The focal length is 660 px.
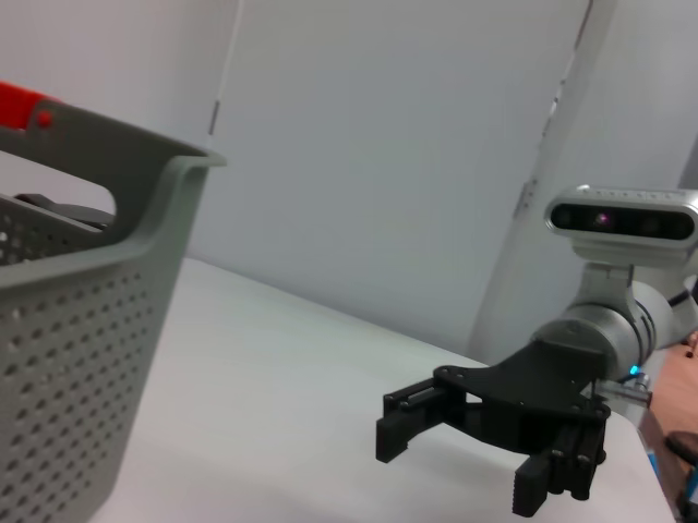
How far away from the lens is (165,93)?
72.0 cm

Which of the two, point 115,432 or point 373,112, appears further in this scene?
point 373,112

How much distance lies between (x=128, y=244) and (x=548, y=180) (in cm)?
61.5

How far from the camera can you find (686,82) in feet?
2.398

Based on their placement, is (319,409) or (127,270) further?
(319,409)

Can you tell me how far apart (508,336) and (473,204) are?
0.549 ft

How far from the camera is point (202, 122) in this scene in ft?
2.709

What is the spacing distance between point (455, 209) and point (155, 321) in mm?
541

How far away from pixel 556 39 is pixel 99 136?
566mm

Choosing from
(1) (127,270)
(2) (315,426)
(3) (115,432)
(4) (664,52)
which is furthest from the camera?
(4) (664,52)

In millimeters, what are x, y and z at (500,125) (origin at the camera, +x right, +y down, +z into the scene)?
(183, -163, 773)

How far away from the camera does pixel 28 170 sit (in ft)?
1.933

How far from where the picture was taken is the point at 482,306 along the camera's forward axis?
0.812 m

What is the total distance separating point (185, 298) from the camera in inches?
28.14

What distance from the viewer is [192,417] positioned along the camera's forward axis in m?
0.470

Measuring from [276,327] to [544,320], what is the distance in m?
0.329

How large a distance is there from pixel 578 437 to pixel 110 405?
21.5 cm

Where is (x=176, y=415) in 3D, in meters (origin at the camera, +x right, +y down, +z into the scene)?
(-0.116, 0.105, 0.467)

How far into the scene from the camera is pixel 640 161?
75.5 centimetres

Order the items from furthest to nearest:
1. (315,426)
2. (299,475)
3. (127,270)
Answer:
(315,426) > (299,475) > (127,270)

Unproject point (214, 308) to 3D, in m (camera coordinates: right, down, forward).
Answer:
(-0.136, 0.046, 0.705)

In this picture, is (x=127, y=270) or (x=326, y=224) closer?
(x=127, y=270)

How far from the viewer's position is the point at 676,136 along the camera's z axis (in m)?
0.744
